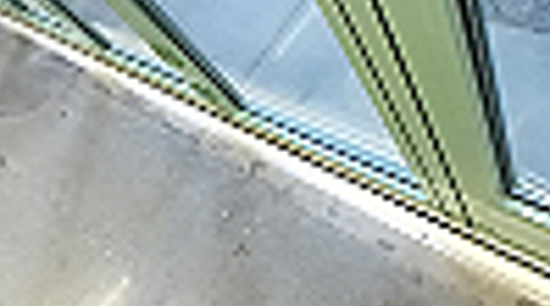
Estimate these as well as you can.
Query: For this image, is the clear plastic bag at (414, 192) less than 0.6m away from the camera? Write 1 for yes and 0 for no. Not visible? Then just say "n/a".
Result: n/a
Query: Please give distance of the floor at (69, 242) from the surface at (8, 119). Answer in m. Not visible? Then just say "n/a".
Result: around 0.95m
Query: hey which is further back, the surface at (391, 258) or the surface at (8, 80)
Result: the surface at (8, 80)
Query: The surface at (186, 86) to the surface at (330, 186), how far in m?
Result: around 0.73m
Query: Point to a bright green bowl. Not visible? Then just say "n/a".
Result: n/a
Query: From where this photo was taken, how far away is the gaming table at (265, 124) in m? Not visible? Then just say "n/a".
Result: n/a
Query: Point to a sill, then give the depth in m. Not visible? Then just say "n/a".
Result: (336, 186), 1.42m
